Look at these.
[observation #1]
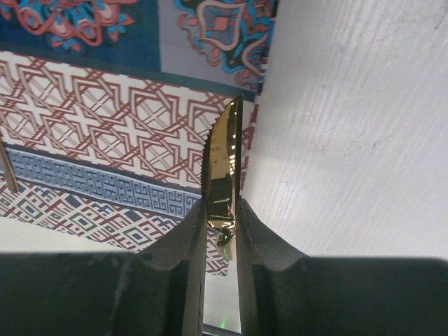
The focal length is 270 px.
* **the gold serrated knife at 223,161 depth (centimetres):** 12.4
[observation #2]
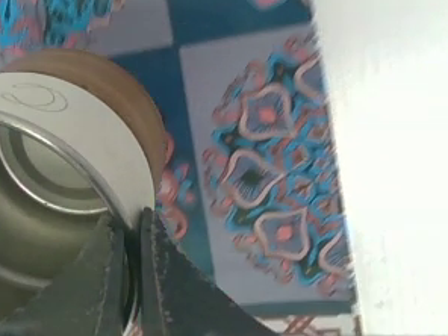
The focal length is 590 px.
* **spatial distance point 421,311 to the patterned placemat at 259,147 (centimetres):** 9.4
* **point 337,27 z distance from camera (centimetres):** 23.8
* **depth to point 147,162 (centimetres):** 16.8
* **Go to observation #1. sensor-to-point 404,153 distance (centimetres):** 15.3
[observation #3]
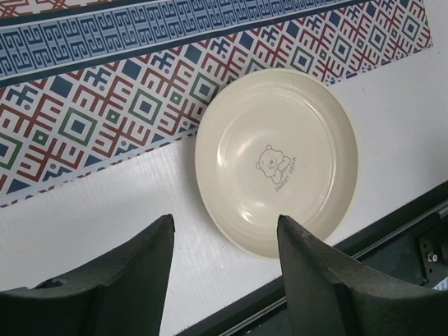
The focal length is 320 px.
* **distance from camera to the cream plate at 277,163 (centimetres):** 36.1
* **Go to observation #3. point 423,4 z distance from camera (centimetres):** 44.3
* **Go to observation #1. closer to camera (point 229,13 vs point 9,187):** point 229,13
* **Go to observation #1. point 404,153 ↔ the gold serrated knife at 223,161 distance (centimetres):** 10.6
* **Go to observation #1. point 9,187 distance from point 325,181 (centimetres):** 29.8
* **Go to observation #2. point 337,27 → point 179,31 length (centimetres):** 6.2
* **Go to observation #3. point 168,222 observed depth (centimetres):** 13.5
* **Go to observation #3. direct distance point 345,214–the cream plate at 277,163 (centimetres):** 9.9
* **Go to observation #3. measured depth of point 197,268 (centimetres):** 32.8
